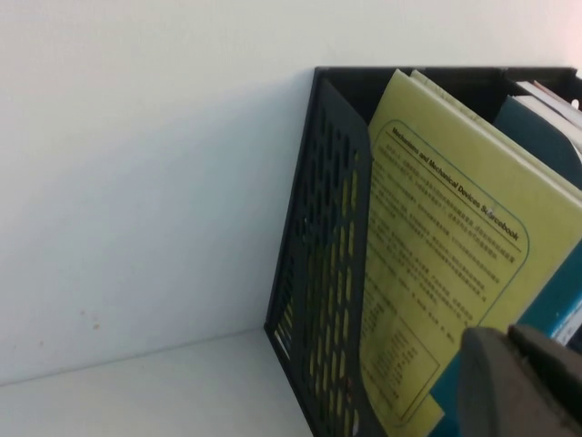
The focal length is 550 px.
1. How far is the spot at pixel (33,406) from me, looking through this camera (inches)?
Depth: 17.3 inches.
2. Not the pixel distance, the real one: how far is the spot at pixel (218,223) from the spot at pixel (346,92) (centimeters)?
13.8 centimeters or so.
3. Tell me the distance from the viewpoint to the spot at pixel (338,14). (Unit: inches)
I'd say 13.6 inches.
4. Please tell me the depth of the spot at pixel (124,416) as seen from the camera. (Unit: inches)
Roughly 17.7 inches.
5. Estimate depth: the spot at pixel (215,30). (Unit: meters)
Roughly 0.323 meters from the viewpoint.
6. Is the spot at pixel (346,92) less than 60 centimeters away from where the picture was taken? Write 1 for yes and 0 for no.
1
